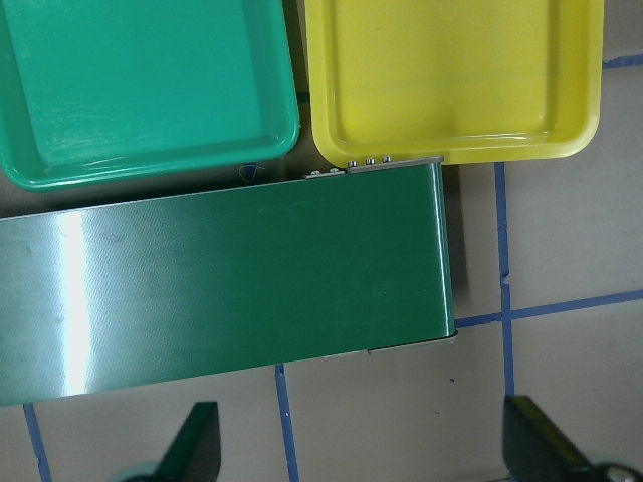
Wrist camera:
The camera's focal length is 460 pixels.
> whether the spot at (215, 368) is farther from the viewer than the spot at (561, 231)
No.
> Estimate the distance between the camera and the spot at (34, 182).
0.390 m.
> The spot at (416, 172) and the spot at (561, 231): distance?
0.196 m.
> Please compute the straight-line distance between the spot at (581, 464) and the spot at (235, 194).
0.301 m.
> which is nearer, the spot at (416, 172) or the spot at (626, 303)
The spot at (416, 172).
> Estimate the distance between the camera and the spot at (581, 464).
0.110 m.
